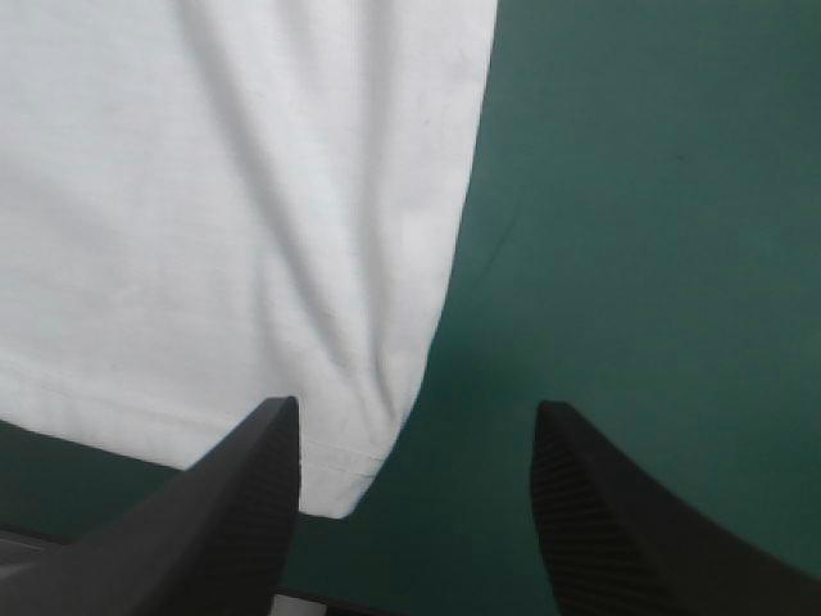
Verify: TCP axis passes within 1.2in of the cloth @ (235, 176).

no

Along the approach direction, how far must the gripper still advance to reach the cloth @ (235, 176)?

around 118mm

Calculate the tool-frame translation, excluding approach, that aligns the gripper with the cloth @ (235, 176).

63mm left; 28mm up

